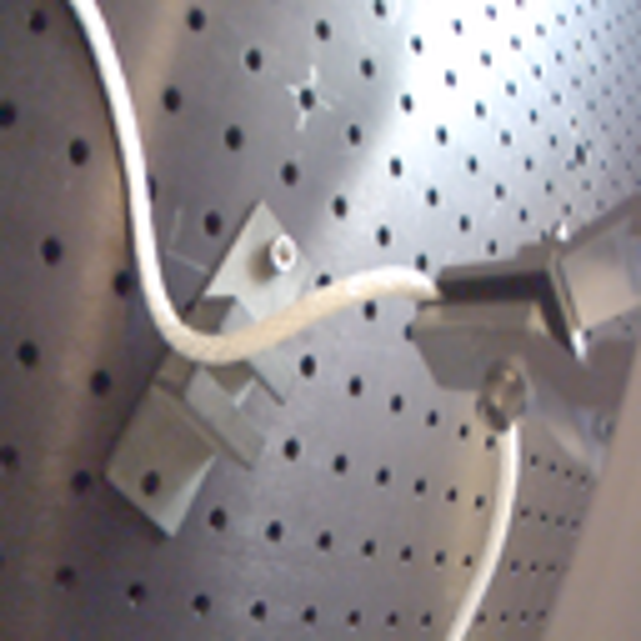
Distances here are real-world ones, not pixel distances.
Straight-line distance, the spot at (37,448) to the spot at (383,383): 5 inches.
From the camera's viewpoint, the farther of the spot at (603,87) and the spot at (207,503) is the spot at (603,87).
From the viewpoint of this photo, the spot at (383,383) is 9 inches away.
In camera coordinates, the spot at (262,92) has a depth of 7 inches.
